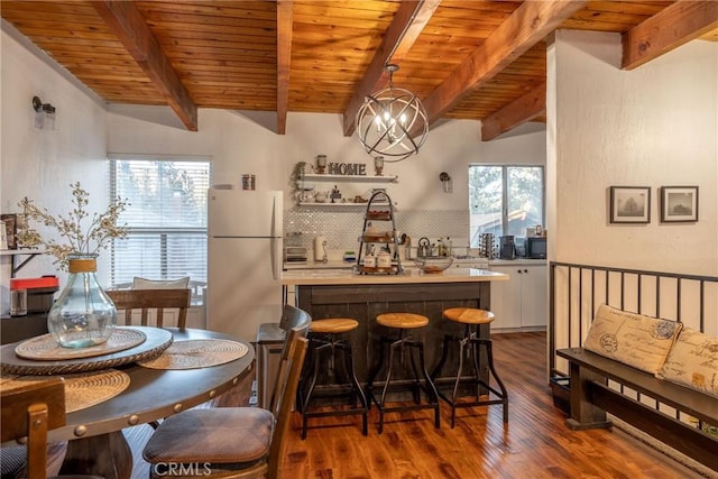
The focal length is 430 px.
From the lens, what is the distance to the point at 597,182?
3.48m

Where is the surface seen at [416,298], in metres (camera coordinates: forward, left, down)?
(3.13, -0.42, 0.44)

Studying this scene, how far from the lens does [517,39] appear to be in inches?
116

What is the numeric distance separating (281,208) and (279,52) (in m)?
1.84

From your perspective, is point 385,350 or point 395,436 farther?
point 385,350

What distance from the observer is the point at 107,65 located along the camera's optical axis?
3771 mm

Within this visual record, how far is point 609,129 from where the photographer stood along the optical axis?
349 centimetres

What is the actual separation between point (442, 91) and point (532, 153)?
2246 millimetres

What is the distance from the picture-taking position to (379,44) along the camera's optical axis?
11.1 ft

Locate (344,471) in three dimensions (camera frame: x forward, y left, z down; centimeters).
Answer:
(221, 7, 120)

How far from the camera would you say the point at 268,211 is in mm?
4473

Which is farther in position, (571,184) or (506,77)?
(506,77)

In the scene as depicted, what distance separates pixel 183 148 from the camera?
507 cm

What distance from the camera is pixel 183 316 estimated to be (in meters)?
2.32

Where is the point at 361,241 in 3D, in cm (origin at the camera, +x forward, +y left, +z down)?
(317, -2, 2)

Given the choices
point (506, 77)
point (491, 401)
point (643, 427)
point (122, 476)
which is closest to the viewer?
point (122, 476)

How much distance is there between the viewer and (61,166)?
3689 millimetres

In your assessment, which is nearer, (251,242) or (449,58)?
(449,58)

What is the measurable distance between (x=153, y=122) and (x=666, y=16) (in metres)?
5.04

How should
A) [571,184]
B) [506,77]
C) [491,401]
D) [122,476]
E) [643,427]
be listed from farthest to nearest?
[506,77]
[571,184]
[491,401]
[643,427]
[122,476]

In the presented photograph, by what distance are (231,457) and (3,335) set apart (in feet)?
6.68

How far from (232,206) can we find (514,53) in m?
2.95

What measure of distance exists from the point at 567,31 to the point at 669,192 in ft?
5.27
